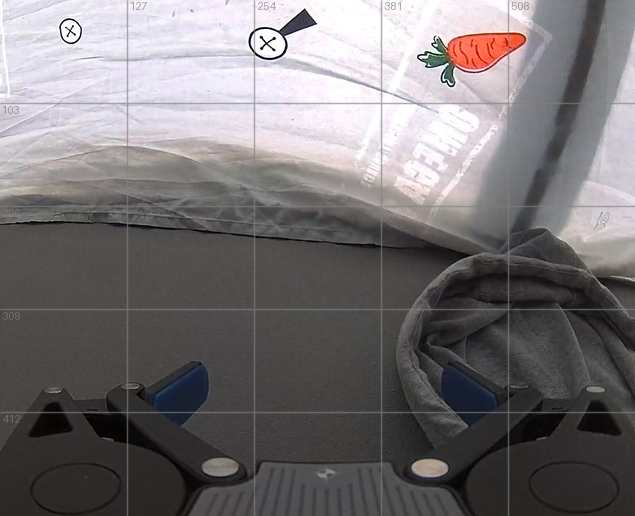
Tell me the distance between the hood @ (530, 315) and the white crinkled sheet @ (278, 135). approximately 24.3 centimeters
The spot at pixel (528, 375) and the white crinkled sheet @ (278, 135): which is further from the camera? the white crinkled sheet @ (278, 135)
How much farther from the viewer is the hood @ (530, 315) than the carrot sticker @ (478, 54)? approximately 3.7 centimeters
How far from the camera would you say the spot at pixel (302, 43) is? approximately 21.5 centimeters
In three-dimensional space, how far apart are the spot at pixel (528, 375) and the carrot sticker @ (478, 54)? approximately 21.5 centimeters
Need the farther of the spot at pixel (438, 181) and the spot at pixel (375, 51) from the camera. the spot at pixel (438, 181)
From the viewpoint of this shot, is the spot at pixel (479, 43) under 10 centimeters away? no
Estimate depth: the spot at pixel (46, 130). approximately 28.6 centimeters
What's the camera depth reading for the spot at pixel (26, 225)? approximately 31.1 centimeters
